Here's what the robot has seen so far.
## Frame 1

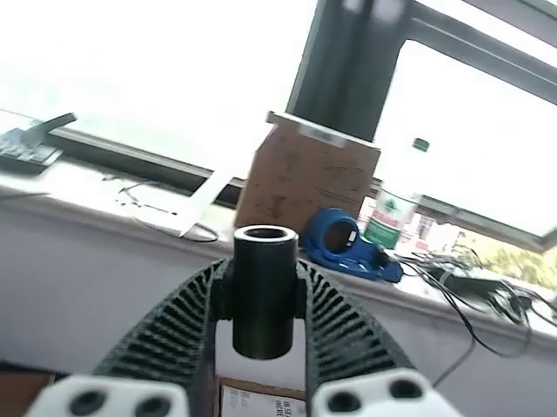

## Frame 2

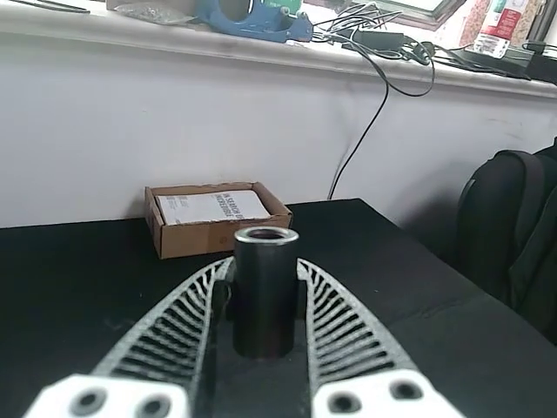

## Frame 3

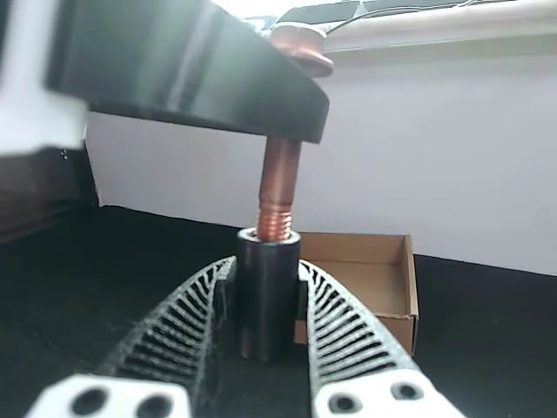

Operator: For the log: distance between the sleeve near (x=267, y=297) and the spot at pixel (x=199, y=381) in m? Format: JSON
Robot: {"answer_m": 0.041}
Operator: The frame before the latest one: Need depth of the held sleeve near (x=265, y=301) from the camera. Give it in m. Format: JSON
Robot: {"answer_m": 0.122}
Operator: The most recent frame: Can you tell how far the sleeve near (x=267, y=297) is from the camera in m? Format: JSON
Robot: {"answer_m": 0.121}
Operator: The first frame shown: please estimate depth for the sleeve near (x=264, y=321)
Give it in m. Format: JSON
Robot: {"answer_m": 0.129}
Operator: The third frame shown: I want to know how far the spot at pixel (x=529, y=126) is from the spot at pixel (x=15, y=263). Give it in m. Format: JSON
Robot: {"answer_m": 0.711}
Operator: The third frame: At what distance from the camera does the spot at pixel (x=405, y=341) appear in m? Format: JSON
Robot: {"answer_m": 0.318}
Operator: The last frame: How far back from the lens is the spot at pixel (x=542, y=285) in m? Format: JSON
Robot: {"answer_m": 0.404}
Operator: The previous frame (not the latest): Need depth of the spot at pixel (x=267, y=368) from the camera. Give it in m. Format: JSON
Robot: {"answer_m": 0.390}
